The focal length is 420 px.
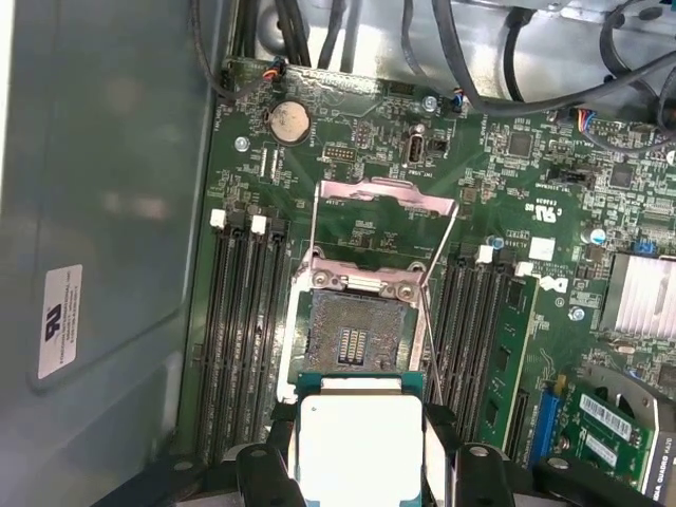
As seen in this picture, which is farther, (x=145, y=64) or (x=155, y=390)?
(x=155, y=390)

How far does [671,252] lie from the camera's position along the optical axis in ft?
0.764

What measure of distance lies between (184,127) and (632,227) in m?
0.242

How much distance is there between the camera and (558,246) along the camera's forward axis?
232 millimetres

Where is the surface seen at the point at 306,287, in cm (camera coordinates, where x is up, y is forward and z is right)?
(-1.5, 22.8, -1.6)

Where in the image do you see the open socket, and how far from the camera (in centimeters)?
(354,338), 22.8 centimeters

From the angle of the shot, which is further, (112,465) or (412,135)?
(412,135)

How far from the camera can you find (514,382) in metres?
0.205

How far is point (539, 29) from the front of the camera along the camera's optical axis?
231 mm

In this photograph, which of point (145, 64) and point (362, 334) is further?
point (362, 334)

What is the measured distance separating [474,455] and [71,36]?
0.486ft

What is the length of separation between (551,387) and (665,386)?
6.8 cm

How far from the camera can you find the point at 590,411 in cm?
20.1

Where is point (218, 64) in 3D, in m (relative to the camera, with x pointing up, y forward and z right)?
(0.101, 0.215, -0.061)

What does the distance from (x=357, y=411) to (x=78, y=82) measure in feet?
0.430

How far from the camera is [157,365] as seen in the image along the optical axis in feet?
0.672

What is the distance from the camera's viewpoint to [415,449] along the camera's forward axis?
0.147 metres

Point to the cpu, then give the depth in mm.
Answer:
[359,437], 146 mm

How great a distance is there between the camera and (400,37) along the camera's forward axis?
225 millimetres
